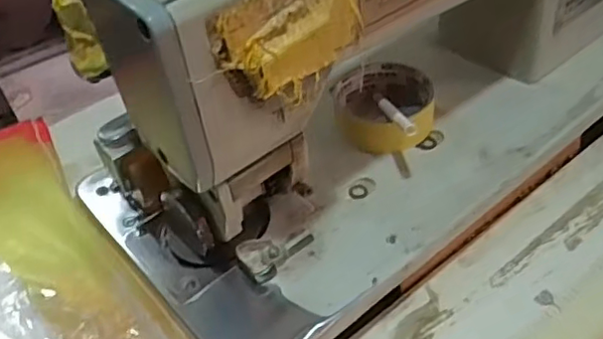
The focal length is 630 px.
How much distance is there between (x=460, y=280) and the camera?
0.46 metres

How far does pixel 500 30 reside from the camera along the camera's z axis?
519 millimetres

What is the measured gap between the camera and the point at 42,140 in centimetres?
61.2

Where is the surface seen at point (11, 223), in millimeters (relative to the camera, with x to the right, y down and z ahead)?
(-234, 43, 506)

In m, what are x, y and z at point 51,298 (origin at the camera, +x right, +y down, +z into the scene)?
(-0.174, 0.090, 0.437)

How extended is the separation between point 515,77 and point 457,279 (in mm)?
189

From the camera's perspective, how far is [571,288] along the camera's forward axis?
1.455 feet

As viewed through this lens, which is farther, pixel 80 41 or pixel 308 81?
pixel 80 41

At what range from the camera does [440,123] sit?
0.51 meters

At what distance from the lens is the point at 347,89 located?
0.53 m

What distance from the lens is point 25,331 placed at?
417mm

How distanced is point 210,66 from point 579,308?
0.30 metres

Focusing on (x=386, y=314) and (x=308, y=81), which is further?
(x=386, y=314)

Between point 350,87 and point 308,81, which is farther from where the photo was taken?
point 350,87

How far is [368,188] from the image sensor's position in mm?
465

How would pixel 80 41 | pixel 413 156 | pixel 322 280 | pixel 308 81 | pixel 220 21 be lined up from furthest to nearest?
pixel 413 156 → pixel 322 280 → pixel 80 41 → pixel 308 81 → pixel 220 21

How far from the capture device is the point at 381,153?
19.22 inches

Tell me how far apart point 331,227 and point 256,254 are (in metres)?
0.06

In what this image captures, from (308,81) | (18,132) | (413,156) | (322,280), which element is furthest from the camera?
(18,132)

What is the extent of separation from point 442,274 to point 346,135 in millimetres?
131

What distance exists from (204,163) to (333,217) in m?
0.14

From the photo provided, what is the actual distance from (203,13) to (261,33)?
1.33 inches

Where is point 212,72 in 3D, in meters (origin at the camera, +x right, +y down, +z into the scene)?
(-0.044, -0.048, 0.311)
